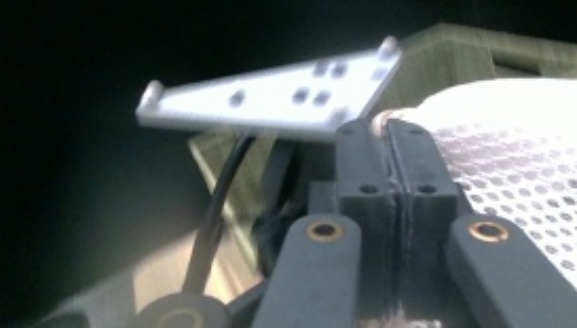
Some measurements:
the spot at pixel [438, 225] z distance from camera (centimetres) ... 7.6
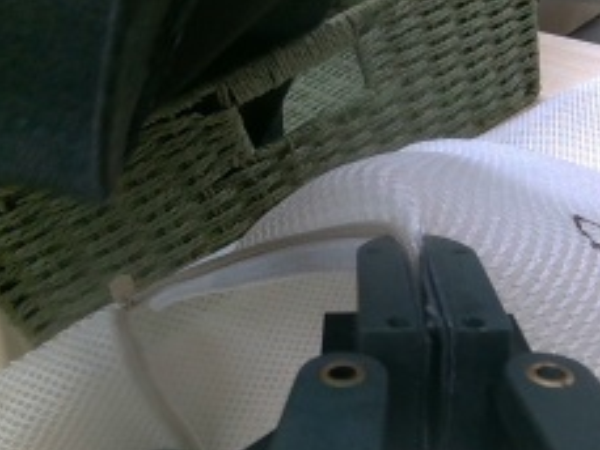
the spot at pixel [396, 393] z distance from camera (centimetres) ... 7.6
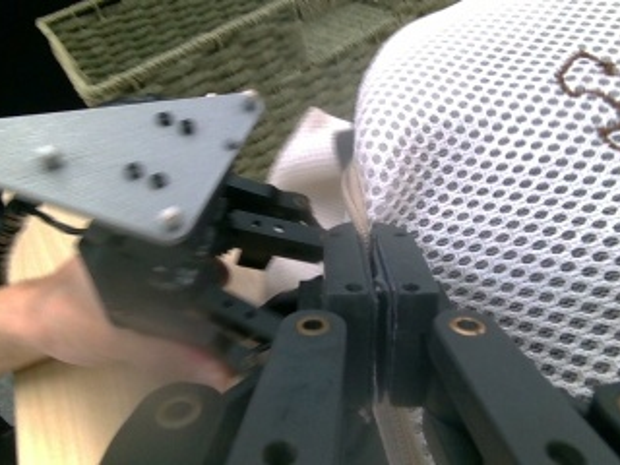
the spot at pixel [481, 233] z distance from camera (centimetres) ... 11.1
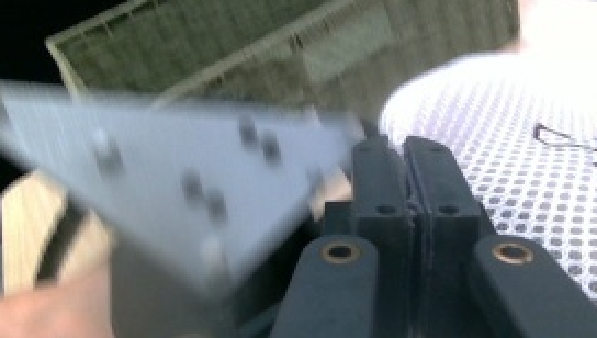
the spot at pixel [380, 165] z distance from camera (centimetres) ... 9.5
